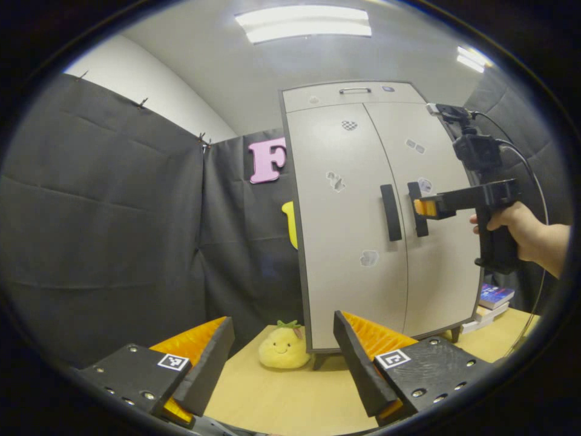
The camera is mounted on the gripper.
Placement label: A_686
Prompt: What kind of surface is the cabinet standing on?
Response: It stands on a light wooden surface.

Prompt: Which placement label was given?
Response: A_686

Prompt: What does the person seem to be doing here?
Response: Apparently opening or closing a cabinet door

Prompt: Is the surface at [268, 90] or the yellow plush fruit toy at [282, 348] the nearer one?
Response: yellow plush fruit toy at [282, 348]

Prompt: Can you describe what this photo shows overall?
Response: A light grey cabinet with two doors and dark handles stands on a wooden surface, with black cloth hung behind it. A hand on the right holds a black gripper device near the door handles, and another gripper's jaws show at the bottom. A smiling yellow plush toy sits beside the cabinet, and a pink letter F hangs on the cloth.

